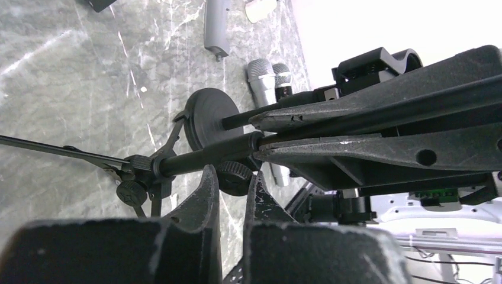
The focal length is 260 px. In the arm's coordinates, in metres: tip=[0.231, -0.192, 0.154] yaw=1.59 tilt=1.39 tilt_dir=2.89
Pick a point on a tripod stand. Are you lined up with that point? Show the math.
Tripod stand: at (195, 157)
Where the gripper would land, going straight down: (239, 173)
Gap right in the image ~ -0.006 m
Gap up in the image ~ 0.014 m
Image right, in the arm's axes = (cos(yaw), sin(yaw)) = (cos(1.59), sin(1.59)) = (-0.019, 1.000)
Image up, in the arm's axes = (-sin(yaw), cos(yaw)) = (-1.000, -0.019)
Move = gap right * image right + gap up * image up = -0.006 * (-0.019, 1.000) + 0.014 * (-1.000, -0.019) = (-0.014, -0.006) m
New position = tip + move = (0.231, -0.192) + (-0.014, -0.006) = (0.217, -0.198) m
Distance to move = sqrt((-0.014)**2 + (-0.006)**2) = 0.015 m
Lined up (within 0.02 m)? 0.015 < 0.02, so yes
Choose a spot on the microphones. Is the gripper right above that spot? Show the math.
Microphones: at (260, 71)
Where the gripper would land, going straight down: (239, 173)
Gap right in the image ~ 0.193 m
Gap up in the image ~ 0.232 m
Image right, in the arm's axes = (cos(yaw), sin(yaw)) = (cos(1.59), sin(1.59)) = (-0.019, 1.000)
Image up, in the arm's axes = (-sin(yaw), cos(yaw)) = (-1.000, -0.019)
Move = gap right * image right + gap up * image up = 0.193 * (-0.019, 1.000) + 0.232 * (-1.000, -0.019) = (-0.236, 0.189) m
New position = tip + move = (0.231, -0.192) + (-0.236, 0.189) = (-0.005, -0.003) m
Distance to move = sqrt((-0.236)**2 + 0.189**2) = 0.302 m
Lined up (within 0.02 m)? 0.302 >= 0.02, so no
